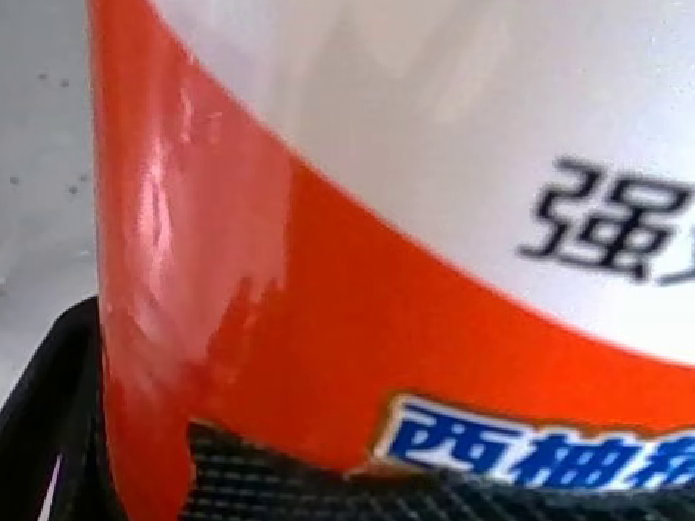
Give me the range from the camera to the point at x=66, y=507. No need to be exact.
0.09 metres
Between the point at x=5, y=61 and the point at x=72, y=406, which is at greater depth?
The point at x=5, y=61
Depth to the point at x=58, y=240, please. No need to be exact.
0.44 metres
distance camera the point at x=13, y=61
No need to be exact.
0.43 metres
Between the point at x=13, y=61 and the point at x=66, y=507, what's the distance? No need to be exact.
0.37 metres
